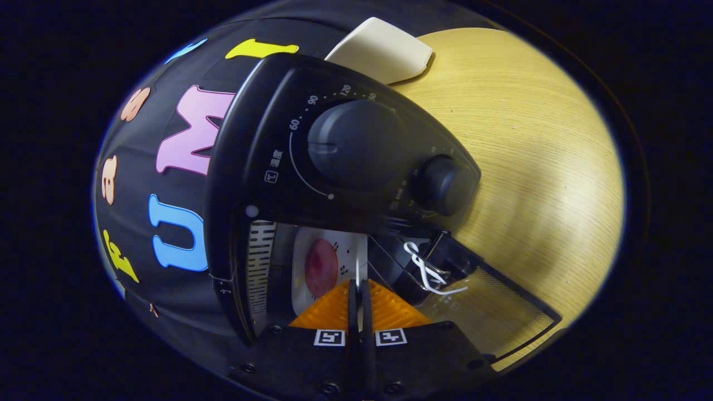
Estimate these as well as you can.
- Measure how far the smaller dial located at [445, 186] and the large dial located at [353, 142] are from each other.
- 54 mm
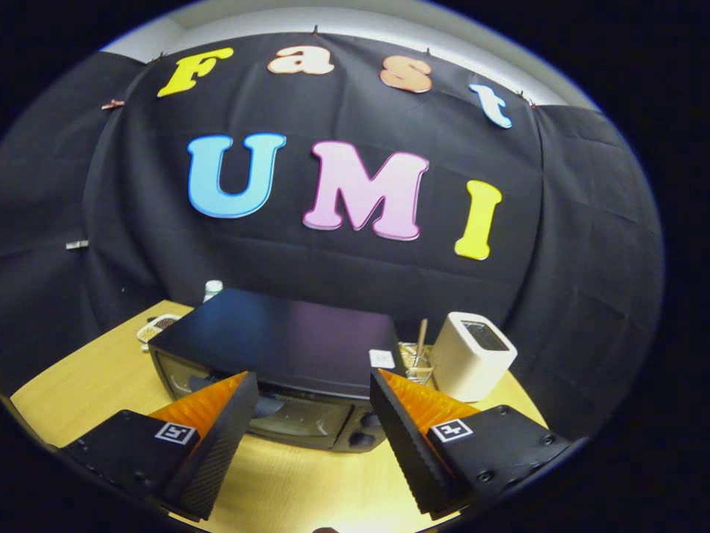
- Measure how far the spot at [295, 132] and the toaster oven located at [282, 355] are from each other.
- 754 mm
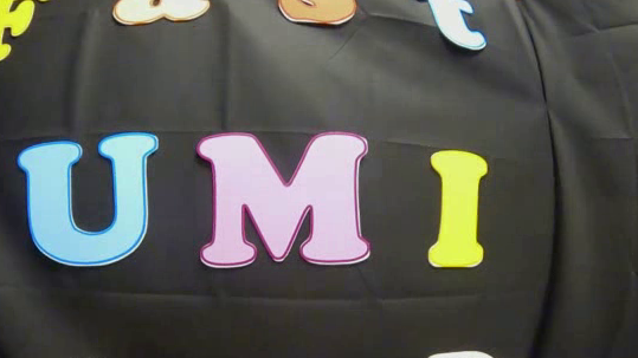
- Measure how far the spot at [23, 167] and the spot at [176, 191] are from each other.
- 379 mm
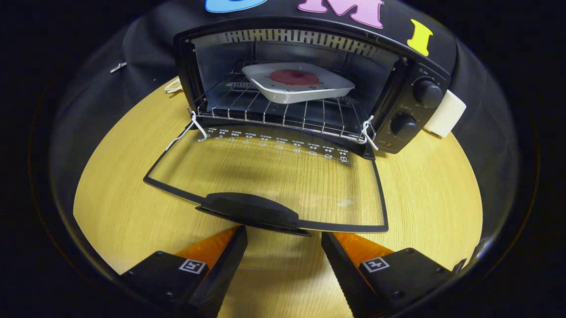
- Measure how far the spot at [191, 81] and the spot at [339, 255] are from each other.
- 254 mm
